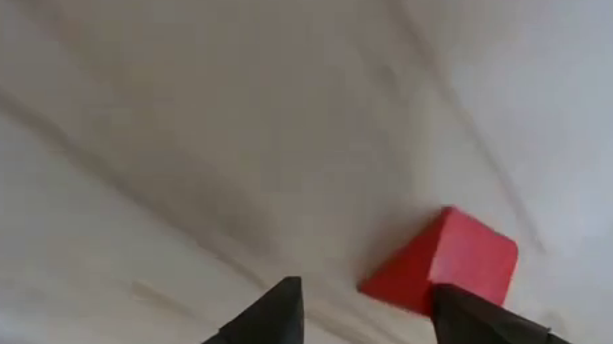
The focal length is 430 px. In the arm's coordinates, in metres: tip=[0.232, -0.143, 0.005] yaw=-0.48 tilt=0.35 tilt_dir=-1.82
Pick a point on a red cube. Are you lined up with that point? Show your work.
Red cube: pixel (449, 264)
Spot straight below the gripper: (365, 258)
Offset right in the picture ≈ 0.020 m
Offset up in the picture ≈ 0.006 m
Picture right, in the arm's axes = (cos(yaw), sin(yaw)) = (cos(-0.48), sin(-0.48)) = (0.887, -0.462)
Picture up, in the arm's axes = (-sin(yaw), cos(yaw)) = (0.462, 0.887)
Move = offset right × picture right + offset up × picture up = 0.020 × (0.887, -0.462) + 0.006 × (0.462, 0.887) = (0.021, -0.004) m
Target = tip + move = (0.232, -0.143) + (0.021, -0.004) = (0.253, -0.147) m
Length of the move = √(0.021² + (-0.004)²) = 0.021 m
Lined up (within 0.02 m)? 0.021 ≥ 0.02, so no
